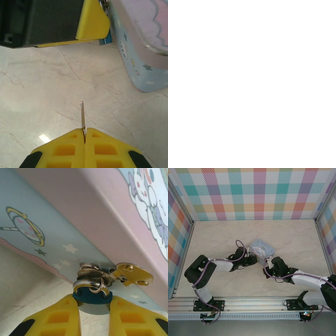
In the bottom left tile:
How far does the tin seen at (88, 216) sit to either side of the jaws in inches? left by 0.1 in
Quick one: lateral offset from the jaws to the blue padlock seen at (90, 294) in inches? left by 0.1 in
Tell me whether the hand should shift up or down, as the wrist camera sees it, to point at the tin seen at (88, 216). up
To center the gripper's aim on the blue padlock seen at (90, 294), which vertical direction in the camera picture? up
